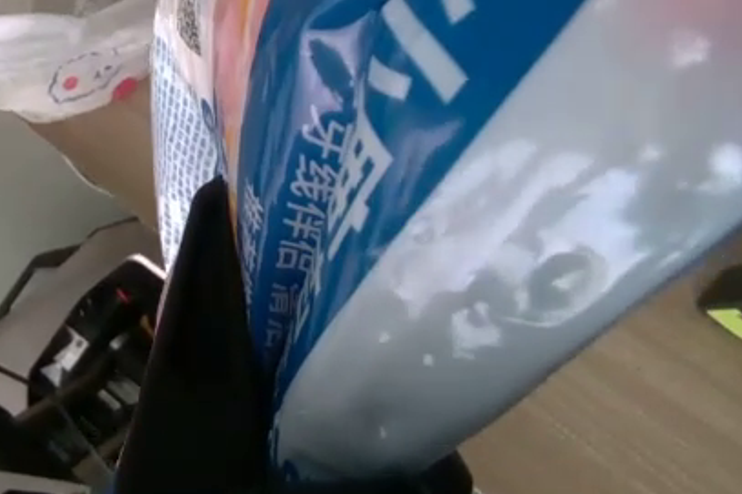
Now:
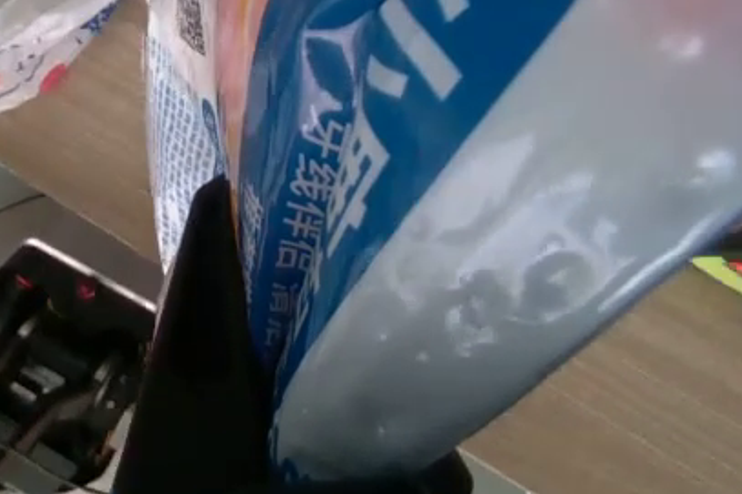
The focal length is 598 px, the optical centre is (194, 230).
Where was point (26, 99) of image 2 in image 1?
[100, 105]
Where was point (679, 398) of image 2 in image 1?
[683, 447]
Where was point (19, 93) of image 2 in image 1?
[93, 98]
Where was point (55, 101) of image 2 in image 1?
[126, 111]
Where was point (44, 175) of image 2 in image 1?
[103, 169]
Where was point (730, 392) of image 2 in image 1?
[739, 449]
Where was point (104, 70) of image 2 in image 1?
hidden
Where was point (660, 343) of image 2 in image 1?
[667, 389]
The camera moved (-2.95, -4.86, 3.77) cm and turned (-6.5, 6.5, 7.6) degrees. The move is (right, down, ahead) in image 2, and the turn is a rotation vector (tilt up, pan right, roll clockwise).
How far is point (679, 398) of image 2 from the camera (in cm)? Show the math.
Match in image 1: (683, 447)
Lens distortion: small
Corrected for the turn = (683, 447) rotated by (6.5, -6.5, -7.6) degrees = (585, 305)
Parallax in x = 585 - 679 = -94 px
Pixels from centre = 585 - 194 = 391 px
Depth = (focal length * move right - pixels from centre * move ahead) / parallax = (598 * (-2.95) - 391 * 3.77) / (-94) = (-1764.1 - 1474.07) / (-94) = -3238.17 / (-94) = 34.4 cm
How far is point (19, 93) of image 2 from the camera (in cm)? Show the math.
Match in image 1: (93, 98)
Lens distortion: small
Corrected for the turn = (93, 98) rotated by (6.5, -6.5, -7.6) degrees = (-5, 40)
Parallax in y = 40 - 93 = -53 px
Pixels from centre = 40 - 230 = -190 px
Depth = (focal length * move down - pixels from centre * move ahead) / parallax = (598 * (-4.86) - (-190) * 3.77) / (-53) = (-2906.28 - (-716.3)) / (-53) = -2189.98 / (-53) = 41.3 cm
